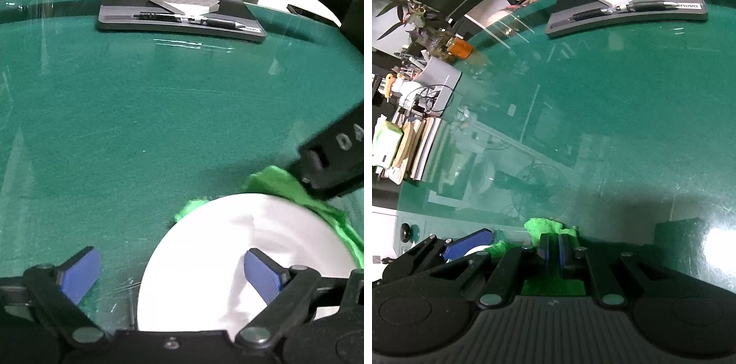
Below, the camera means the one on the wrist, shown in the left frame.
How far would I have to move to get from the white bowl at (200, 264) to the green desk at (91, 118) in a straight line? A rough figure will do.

approx. 15 cm

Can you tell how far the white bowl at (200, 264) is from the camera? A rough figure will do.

approx. 15 cm

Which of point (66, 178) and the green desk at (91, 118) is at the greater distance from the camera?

the green desk at (91, 118)

